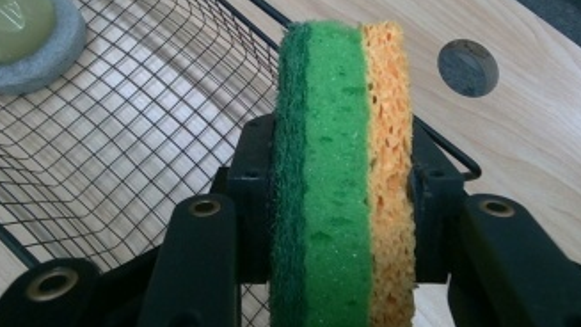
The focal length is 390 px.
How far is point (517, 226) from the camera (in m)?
0.066
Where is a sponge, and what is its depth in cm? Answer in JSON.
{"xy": [342, 258], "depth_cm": 6.9}
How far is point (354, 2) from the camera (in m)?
0.305
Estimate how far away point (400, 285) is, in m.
0.070
